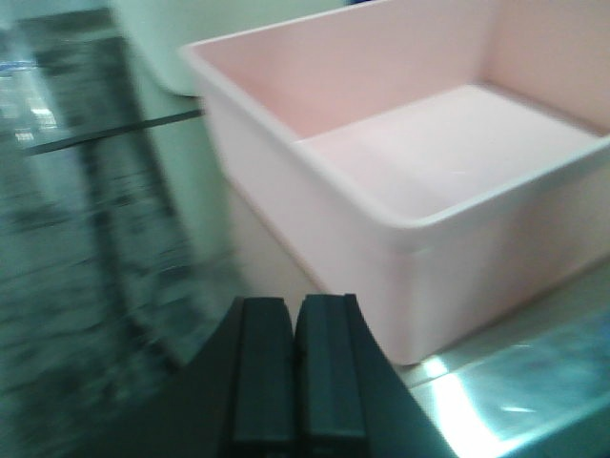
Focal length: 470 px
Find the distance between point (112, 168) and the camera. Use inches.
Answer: Roughly 15.5 inches.
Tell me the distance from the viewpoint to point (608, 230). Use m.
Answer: Close to 0.253 meters.
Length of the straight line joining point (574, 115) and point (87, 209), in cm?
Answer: They're about 40.6 centimeters apart.
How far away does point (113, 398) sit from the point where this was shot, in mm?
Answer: Approximately 224 millimeters.
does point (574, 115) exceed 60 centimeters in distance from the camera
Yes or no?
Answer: No
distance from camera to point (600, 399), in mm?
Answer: 211 millimeters from the camera.
